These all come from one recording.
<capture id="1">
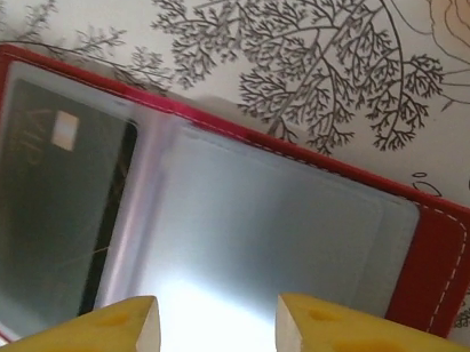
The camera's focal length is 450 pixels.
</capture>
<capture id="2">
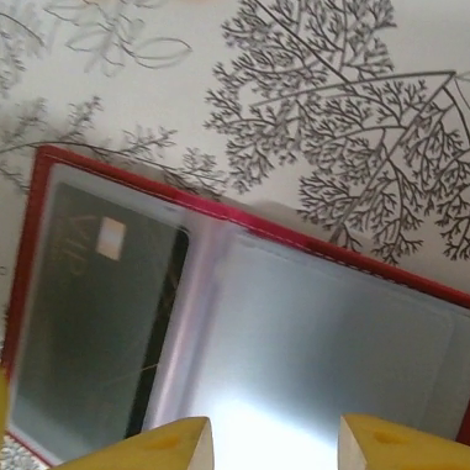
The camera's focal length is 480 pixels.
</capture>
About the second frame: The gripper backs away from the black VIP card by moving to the right.
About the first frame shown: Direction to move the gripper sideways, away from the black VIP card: right.
